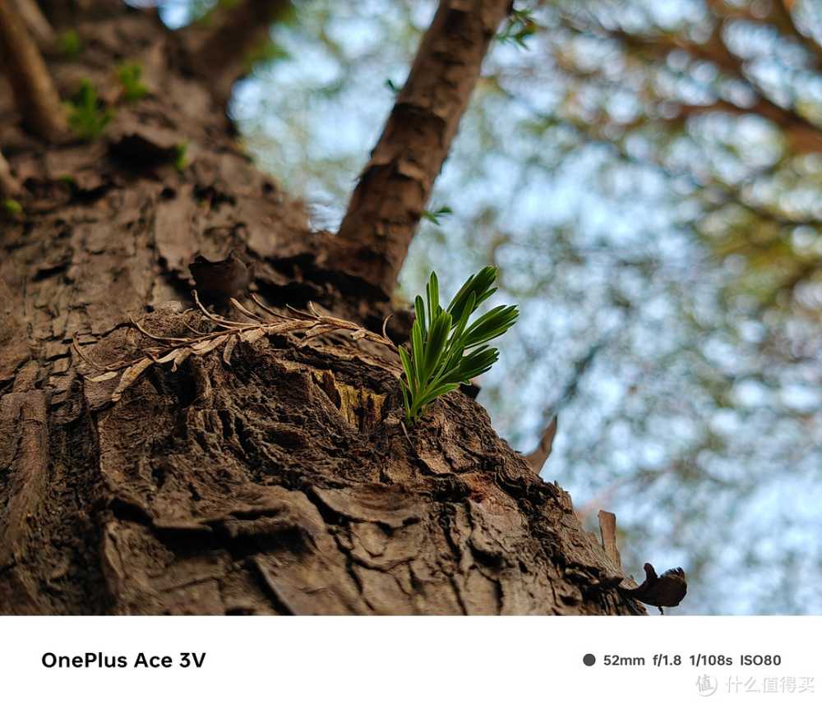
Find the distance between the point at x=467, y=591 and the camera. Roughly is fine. 17 cm
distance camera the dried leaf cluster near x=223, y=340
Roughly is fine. 20 cm
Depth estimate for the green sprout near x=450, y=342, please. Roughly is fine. 20 cm
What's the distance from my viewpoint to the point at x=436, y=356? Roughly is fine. 19 cm
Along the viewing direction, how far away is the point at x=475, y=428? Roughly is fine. 20 cm
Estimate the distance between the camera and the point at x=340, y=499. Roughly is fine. 18 cm
